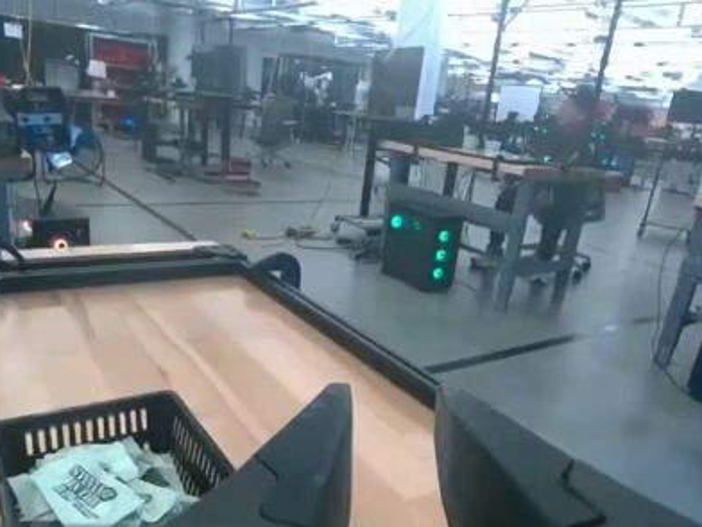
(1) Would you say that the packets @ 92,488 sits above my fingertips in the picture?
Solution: no
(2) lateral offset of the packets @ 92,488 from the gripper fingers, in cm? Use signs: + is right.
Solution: -13.7
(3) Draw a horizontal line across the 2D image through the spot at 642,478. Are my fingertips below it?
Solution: no
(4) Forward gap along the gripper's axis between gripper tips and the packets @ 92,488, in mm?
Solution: 153
